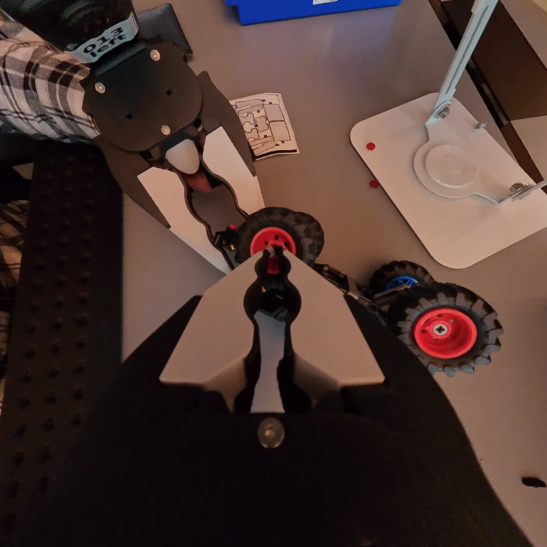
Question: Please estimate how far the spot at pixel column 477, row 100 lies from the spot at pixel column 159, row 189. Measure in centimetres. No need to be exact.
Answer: 44

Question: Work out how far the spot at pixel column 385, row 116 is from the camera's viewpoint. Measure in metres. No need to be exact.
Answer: 0.31

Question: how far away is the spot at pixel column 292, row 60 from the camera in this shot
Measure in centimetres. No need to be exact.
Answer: 35

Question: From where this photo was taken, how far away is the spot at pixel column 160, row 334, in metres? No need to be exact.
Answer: 0.08

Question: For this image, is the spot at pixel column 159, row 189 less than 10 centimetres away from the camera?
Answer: no

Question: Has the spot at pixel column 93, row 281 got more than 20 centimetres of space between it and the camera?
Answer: yes

